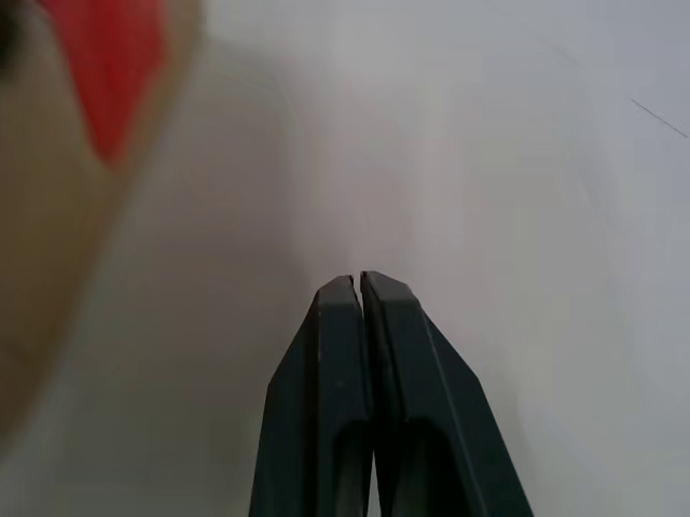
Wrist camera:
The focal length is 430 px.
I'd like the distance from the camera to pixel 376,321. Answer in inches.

2.9 inches

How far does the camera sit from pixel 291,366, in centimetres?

6.6 centimetres

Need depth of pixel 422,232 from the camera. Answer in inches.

5.5 inches

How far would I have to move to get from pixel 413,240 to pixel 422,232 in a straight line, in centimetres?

0.5 centimetres

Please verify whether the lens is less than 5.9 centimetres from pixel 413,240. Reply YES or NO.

NO

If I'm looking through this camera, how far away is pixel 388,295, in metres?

0.076 metres

